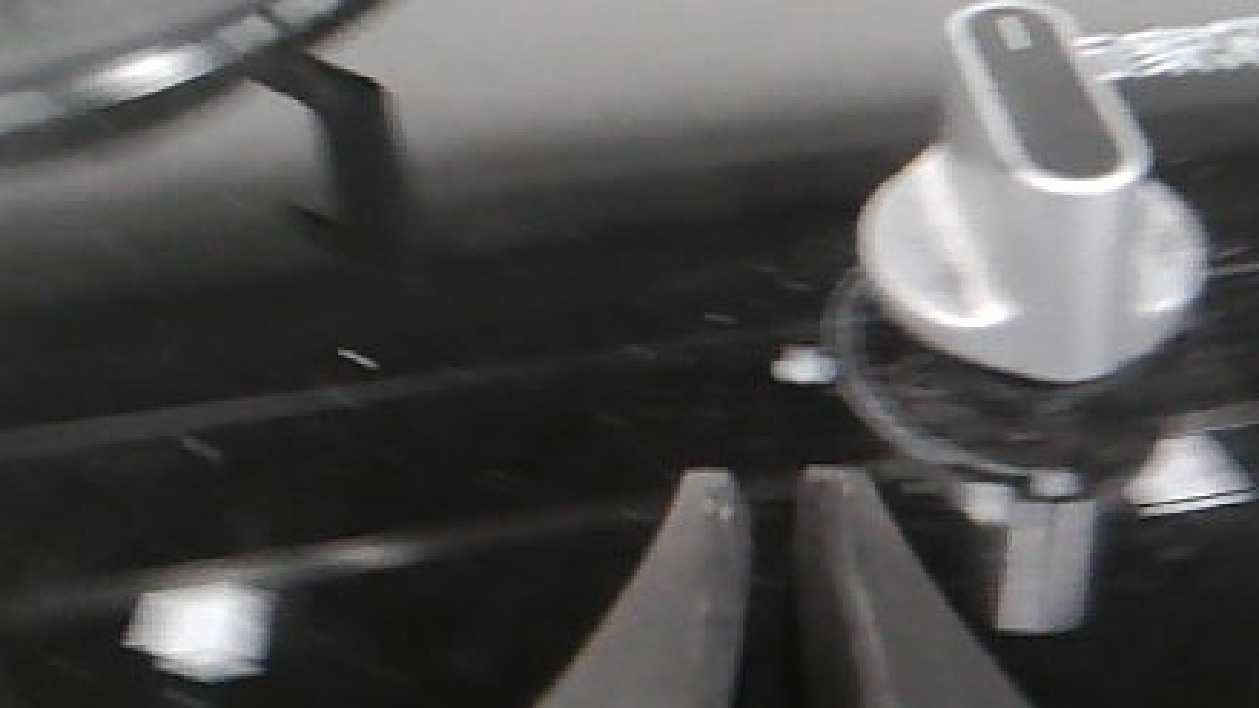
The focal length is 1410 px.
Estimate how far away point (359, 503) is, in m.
0.17
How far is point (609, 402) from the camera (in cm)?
18.8
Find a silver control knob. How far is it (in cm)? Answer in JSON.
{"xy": [1025, 245], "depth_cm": 16.5}
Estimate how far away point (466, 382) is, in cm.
19.2
